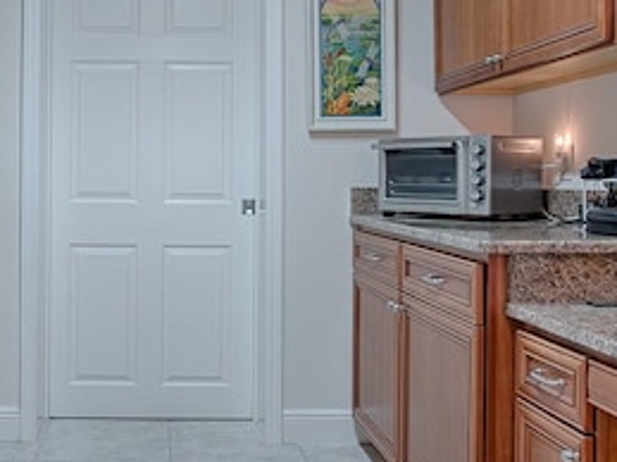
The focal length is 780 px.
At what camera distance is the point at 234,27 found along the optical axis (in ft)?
11.3

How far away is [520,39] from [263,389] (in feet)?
5.40

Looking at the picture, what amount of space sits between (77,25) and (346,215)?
143 centimetres

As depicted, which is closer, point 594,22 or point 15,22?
point 594,22

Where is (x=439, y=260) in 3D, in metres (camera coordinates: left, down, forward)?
(-0.35, 0.08, 2.31)

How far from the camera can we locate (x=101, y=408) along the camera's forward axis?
11.1 ft

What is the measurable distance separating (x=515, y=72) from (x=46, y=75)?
72.7 inches

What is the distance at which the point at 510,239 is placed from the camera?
2064 millimetres

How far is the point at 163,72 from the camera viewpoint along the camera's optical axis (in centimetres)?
337

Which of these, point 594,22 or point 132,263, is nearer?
point 594,22

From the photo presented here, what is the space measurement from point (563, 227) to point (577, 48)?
548 mm

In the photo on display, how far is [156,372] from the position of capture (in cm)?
343

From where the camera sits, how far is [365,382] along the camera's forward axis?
3.09 m

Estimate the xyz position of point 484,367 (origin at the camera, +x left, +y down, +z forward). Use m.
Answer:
(-0.42, 0.34, 2.10)

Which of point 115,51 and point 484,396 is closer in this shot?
point 484,396

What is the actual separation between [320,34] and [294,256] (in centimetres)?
89

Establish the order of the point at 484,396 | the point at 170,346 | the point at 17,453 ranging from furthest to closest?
the point at 170,346 → the point at 17,453 → the point at 484,396

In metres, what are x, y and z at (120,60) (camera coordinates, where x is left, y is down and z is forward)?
(0.83, -0.75, 3.32)

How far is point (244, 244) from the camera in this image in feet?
11.4

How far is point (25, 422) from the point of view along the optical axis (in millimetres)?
3039

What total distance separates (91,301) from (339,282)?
3.55ft

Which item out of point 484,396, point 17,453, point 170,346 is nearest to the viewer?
point 484,396
